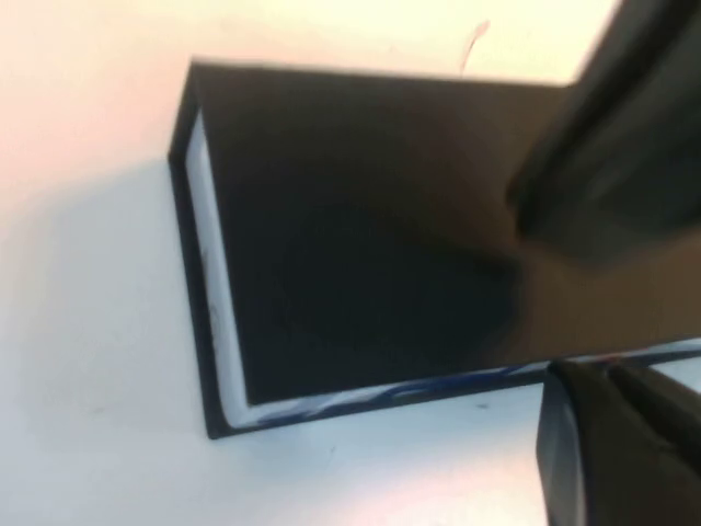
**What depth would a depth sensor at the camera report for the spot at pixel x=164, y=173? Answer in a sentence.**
From the viewpoint of this photo, the spot at pixel x=164, y=173 is 18.6 centimeters away.

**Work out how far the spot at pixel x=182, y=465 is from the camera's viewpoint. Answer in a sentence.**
The spot at pixel x=182, y=465 is at a depth of 16.2 centimeters.

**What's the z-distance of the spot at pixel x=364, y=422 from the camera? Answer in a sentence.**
The spot at pixel x=364, y=422 has a depth from the camera of 17.9 centimeters.

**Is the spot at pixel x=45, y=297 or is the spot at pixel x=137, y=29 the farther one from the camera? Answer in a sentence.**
Between the spot at pixel x=45, y=297 and the spot at pixel x=137, y=29, the more distant from the lens is the spot at pixel x=137, y=29.

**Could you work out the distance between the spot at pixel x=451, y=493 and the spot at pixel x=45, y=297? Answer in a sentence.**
A string stretched from the spot at pixel x=451, y=493 to the spot at pixel x=45, y=297 would measure 11.7 centimeters.

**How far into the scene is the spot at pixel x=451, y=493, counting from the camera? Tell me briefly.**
The spot at pixel x=451, y=493 sits 18.0 centimeters from the camera.

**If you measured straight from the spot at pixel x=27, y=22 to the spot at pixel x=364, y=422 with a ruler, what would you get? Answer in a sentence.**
distance from the spot at pixel x=27, y=22 to the spot at pixel x=364, y=422 is roughly 14.4 centimeters

